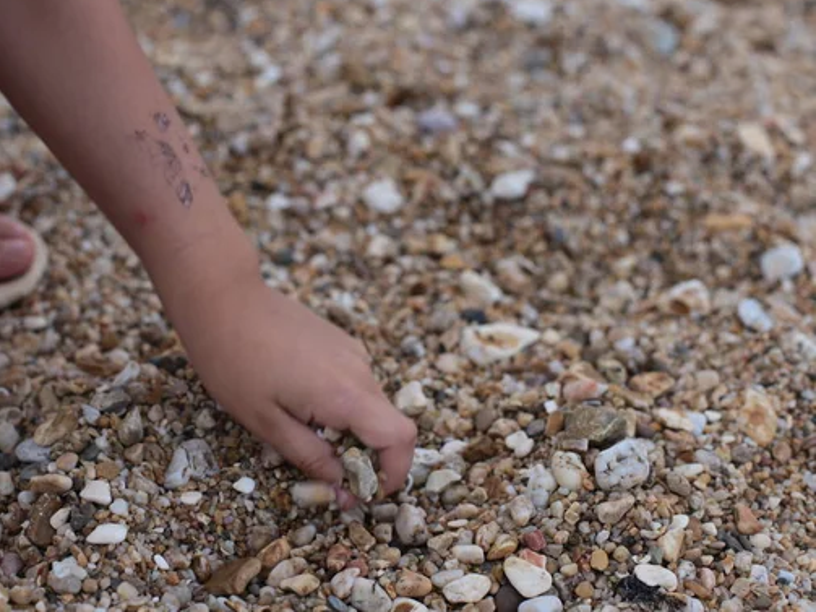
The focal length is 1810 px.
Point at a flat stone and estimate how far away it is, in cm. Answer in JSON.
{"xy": [596, 426], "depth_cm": 66.6}
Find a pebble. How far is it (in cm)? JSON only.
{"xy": [495, 341], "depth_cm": 74.1}
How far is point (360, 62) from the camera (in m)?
0.929
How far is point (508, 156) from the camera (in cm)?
86.3
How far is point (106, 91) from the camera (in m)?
0.627
